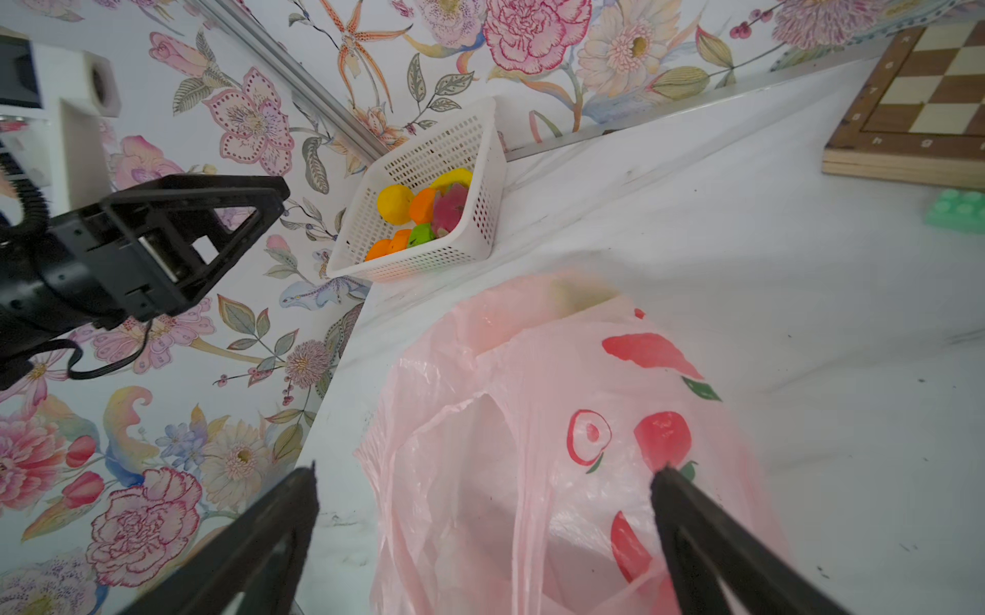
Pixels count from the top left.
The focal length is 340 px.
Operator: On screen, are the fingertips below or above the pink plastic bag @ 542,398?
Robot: below
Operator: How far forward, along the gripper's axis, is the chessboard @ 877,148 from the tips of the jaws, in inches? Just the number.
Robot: 9.0
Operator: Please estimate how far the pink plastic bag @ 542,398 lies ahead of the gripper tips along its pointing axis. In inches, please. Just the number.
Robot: 3.4
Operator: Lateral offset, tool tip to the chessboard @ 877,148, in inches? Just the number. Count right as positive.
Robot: +12.2
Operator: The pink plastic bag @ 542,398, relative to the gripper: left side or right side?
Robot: right
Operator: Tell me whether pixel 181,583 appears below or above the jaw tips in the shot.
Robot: below
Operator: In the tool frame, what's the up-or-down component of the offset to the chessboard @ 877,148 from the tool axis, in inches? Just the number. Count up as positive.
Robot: +2.5
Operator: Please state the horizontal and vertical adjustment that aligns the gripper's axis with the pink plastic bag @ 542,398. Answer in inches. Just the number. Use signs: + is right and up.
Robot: +1.3, -1.8
